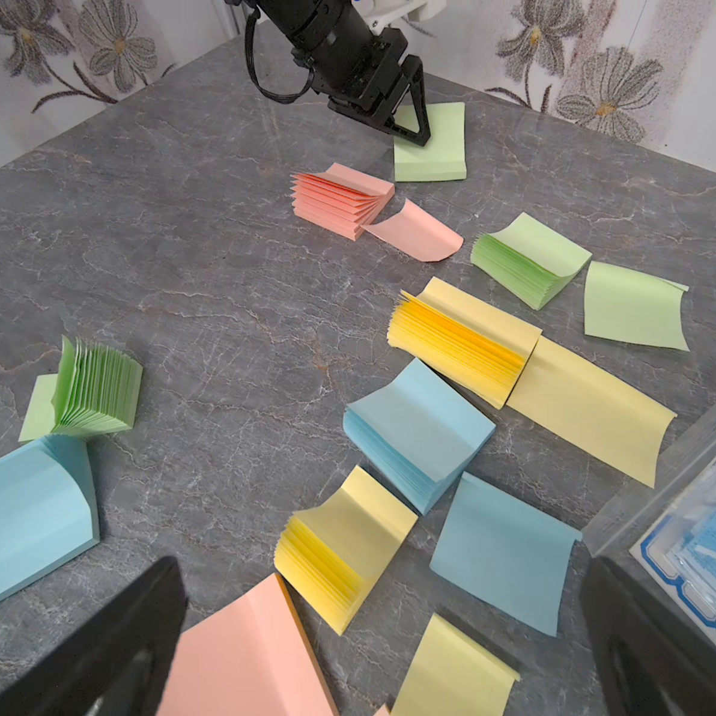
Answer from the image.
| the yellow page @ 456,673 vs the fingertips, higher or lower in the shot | lower |
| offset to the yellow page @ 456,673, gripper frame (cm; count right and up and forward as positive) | (+4.1, -16.5, +6.6) |
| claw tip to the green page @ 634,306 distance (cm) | 34.6 |
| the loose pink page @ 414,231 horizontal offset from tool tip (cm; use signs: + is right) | +3.1 |
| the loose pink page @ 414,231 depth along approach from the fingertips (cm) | 35.9 |
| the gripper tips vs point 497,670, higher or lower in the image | higher |
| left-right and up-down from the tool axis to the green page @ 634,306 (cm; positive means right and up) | (+21.5, -3.7) |
